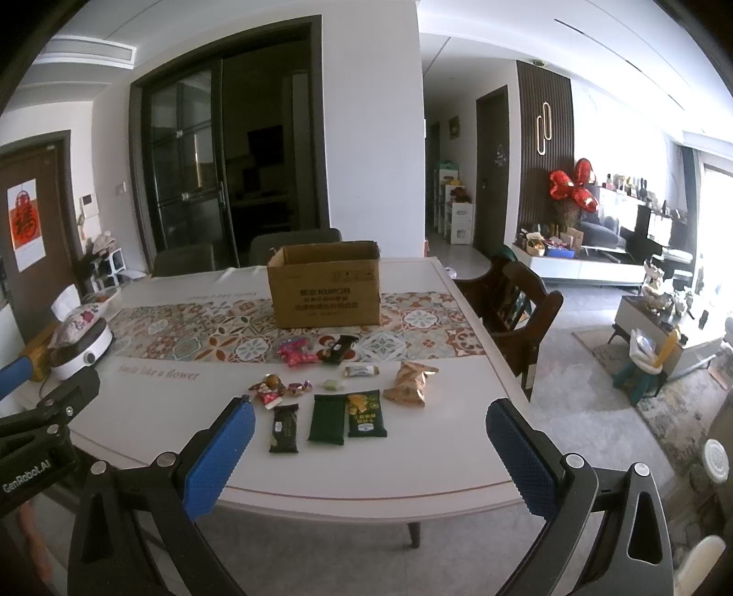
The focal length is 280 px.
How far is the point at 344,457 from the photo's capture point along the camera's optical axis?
0.330 m

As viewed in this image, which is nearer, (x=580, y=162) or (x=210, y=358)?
(x=210, y=358)

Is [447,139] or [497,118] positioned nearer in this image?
[497,118]

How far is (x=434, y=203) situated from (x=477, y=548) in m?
4.393

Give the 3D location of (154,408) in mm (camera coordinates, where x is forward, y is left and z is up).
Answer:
(382, 393, -169)

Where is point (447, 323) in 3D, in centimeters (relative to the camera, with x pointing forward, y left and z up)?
(60.3, -16.7, -1.8)

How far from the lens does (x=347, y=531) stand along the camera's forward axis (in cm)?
77.0

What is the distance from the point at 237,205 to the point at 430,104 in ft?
12.865

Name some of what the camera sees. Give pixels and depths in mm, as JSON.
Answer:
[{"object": "open brown cardboard box", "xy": [326, 288], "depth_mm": 557}, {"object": "pink candy bag", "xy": [296, 352], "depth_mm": 498}, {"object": "tan crinkled snack bag", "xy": [411, 376], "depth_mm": 417}, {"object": "white table", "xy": [412, 477], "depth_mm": 300}, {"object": "dark green flat pouch", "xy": [326, 418], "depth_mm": 383}, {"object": "small black snack bar wrapper", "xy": [284, 427], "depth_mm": 362}]

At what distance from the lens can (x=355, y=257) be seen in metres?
0.671

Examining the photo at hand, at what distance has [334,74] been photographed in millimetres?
1187

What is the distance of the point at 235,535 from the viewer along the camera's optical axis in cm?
70.8

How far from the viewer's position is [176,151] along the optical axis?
1.429 m

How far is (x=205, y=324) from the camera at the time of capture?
0.639 meters

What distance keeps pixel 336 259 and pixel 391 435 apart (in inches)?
17.55

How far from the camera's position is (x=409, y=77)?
1210 millimetres

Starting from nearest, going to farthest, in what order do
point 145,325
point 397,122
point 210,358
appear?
point 210,358 → point 145,325 → point 397,122

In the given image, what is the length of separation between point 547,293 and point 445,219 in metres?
3.550
